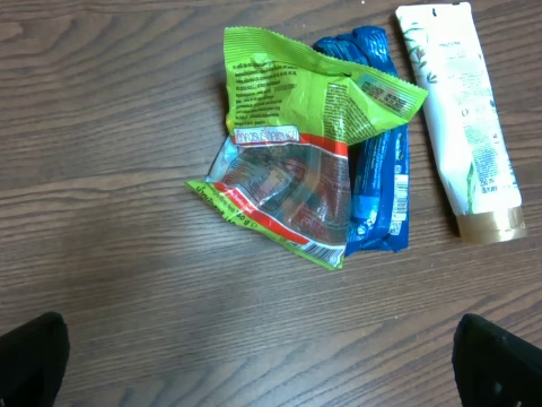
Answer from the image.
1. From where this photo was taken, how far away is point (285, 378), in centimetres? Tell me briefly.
Along the camera's viewing axis, point (285, 378) is 29.8cm out.
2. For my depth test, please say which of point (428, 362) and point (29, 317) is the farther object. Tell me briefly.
Of point (428, 362) and point (29, 317), the more remote from the camera is point (428, 362).
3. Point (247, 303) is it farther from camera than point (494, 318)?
No.
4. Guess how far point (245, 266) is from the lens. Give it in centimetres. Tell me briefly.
From where the picture was taken, point (245, 266) is about 29.4cm away.
